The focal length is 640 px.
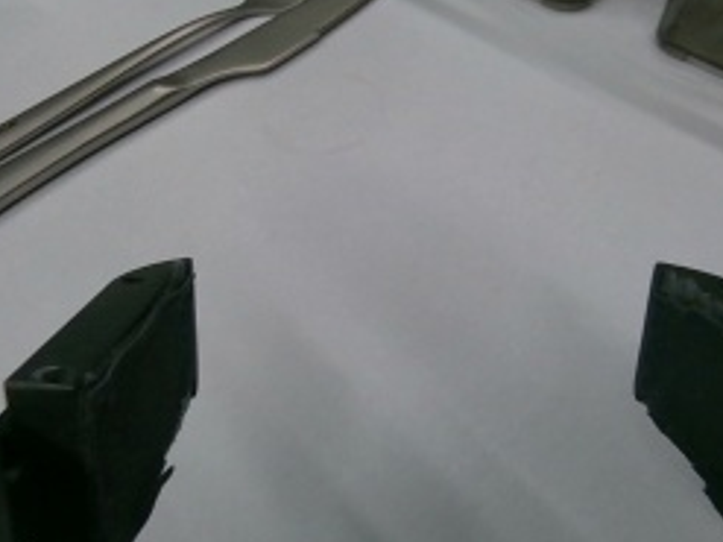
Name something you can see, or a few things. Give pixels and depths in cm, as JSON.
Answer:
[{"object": "knife", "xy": [133, 106], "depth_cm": 20.1}]

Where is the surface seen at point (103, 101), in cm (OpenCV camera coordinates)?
(-8.7, -5.8, 21.2)

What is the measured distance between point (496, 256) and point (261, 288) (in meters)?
0.059

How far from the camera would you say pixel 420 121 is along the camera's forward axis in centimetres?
19.3

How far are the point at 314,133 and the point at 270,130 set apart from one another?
0.014 m

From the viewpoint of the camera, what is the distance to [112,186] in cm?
18.5

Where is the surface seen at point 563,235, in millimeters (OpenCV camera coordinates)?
(51, -9, 162)

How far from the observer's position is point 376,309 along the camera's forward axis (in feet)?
0.499

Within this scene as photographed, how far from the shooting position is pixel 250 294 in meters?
0.157

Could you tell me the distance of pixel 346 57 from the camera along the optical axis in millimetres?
215

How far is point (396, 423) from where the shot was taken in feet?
0.440

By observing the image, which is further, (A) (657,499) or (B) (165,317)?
(A) (657,499)

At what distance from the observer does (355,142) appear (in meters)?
0.188

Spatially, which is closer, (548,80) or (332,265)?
(332,265)

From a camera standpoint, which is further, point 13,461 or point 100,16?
point 100,16

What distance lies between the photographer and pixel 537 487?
0.124 meters

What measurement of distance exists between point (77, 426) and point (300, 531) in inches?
2.80
